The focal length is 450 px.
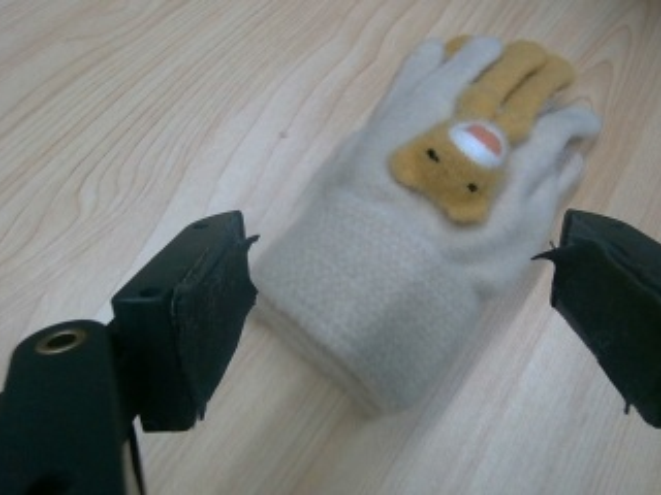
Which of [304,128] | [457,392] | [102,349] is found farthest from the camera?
[304,128]

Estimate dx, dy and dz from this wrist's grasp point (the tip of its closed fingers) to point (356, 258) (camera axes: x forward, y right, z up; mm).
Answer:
(49, -6, -9)

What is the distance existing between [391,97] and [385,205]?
9.4cm

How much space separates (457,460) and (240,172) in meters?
0.155

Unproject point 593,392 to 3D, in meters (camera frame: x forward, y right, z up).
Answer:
(0.179, 0.111, -0.062)

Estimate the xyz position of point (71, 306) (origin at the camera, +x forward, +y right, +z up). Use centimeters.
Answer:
(18.6, -10.1, -2.3)

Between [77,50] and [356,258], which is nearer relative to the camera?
[356,258]

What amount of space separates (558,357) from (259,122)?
177mm

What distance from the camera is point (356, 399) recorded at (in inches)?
6.76

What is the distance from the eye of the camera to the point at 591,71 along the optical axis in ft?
0.823

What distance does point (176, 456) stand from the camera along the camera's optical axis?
0.542 feet

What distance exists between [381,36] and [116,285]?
0.625 ft

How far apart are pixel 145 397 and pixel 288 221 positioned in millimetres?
133

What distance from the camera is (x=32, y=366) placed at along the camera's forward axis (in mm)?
67

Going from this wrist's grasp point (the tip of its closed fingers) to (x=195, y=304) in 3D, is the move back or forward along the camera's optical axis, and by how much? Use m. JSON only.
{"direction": "back", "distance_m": 0.029}

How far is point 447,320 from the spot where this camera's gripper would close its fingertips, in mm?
65

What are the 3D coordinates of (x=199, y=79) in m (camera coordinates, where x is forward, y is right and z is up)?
(0.234, -0.066, 0.086)

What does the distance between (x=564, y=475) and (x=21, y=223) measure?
0.243 m

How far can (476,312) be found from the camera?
0.163 m

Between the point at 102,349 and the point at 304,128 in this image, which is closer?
the point at 102,349

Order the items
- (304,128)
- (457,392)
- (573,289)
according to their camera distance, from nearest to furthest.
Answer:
(573,289), (457,392), (304,128)

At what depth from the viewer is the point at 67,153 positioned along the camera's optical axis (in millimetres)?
213

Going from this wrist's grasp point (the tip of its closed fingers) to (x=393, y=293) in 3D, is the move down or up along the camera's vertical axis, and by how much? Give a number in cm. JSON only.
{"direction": "down", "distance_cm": 2.1}

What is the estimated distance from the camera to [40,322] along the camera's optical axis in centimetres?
18.2

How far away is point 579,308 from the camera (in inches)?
3.57

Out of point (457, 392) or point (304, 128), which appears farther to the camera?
point (304, 128)

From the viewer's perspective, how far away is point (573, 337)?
0.617 feet
